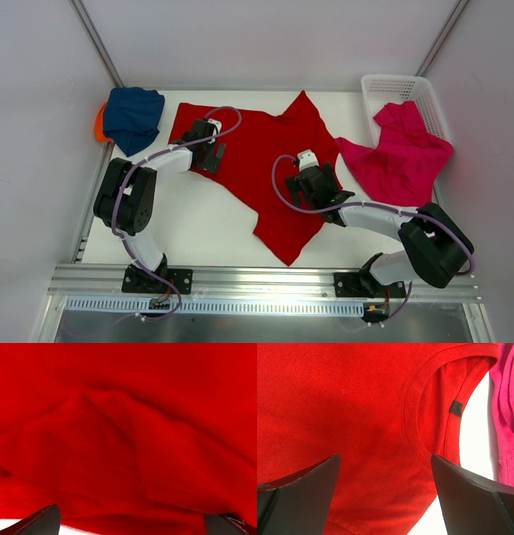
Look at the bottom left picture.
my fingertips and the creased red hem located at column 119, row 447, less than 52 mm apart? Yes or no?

yes

